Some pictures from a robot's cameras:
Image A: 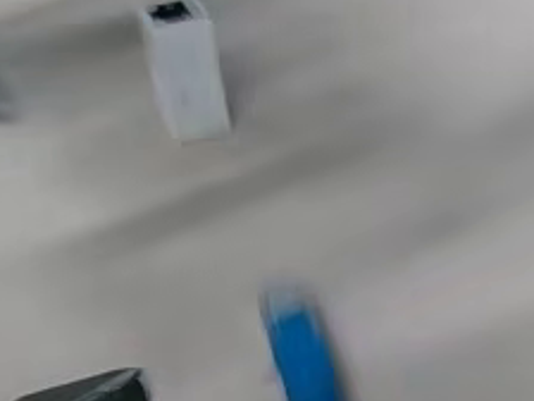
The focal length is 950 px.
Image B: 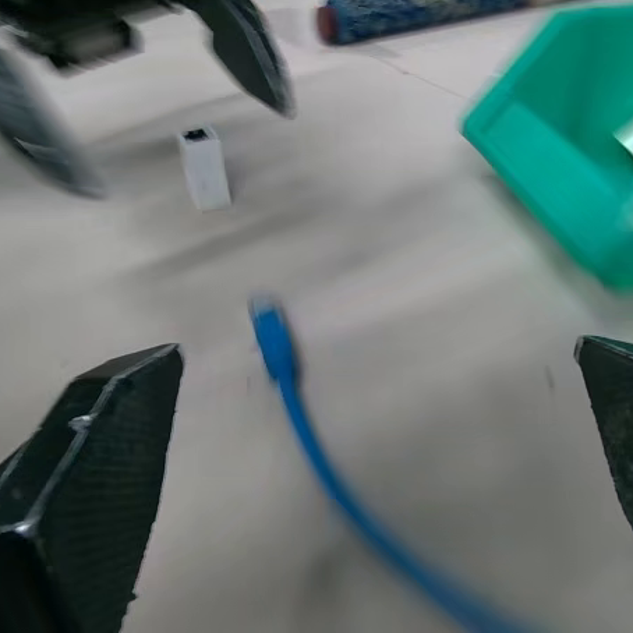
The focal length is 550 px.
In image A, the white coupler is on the left.
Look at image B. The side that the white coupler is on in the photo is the left.
